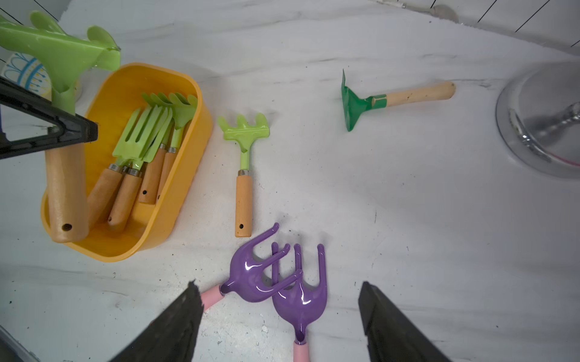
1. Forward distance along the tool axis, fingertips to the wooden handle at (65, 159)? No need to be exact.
11 centimetres forward.
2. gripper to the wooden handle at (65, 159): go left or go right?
Looks like left.
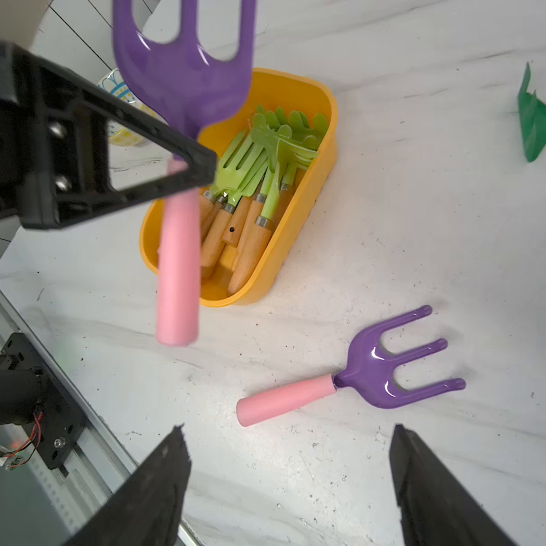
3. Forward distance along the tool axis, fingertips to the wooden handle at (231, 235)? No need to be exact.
27 centimetres forward.
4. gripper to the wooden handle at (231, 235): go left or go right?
Looks like left.
